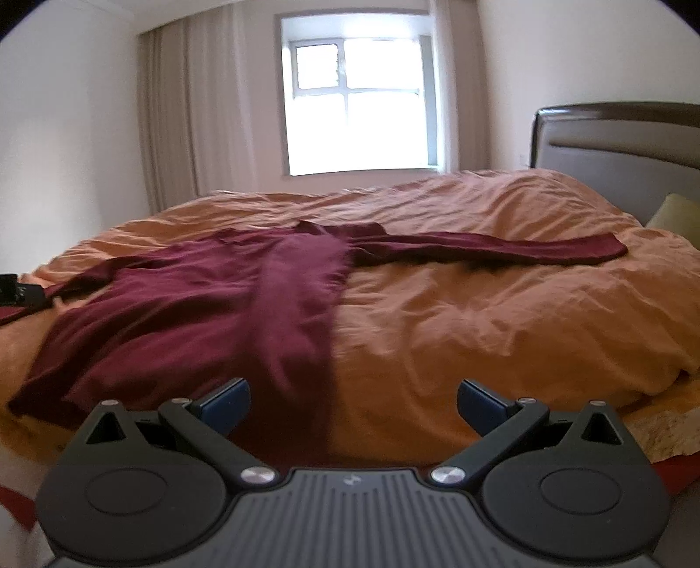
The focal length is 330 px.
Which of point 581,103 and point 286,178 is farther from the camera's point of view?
point 286,178

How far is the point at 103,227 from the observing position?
6.261 feet

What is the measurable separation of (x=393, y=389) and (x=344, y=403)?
3.6 cm

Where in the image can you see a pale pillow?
(675,216)

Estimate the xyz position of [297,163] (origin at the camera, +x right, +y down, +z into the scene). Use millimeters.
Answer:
(-532, -1349, 2861)

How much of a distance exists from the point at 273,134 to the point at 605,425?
3044mm

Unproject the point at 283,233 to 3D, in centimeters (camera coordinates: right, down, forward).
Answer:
(-12.9, -13.2, 58.7)

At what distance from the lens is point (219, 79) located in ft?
7.191

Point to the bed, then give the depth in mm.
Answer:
(481, 315), 288 mm

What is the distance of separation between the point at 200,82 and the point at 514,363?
3.211m

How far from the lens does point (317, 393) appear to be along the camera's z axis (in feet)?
0.703

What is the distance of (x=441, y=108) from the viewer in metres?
2.414

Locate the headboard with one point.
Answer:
[613,144]

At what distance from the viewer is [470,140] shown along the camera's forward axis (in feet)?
8.223

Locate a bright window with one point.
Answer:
(357, 94)

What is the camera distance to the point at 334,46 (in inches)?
107.34

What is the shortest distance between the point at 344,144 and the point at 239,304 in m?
3.334

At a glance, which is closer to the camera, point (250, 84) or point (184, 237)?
point (184, 237)

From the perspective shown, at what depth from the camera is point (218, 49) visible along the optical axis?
6.719 feet

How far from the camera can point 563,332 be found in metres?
0.242

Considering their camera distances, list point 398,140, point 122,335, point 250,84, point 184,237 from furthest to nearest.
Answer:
point 398,140
point 250,84
point 184,237
point 122,335
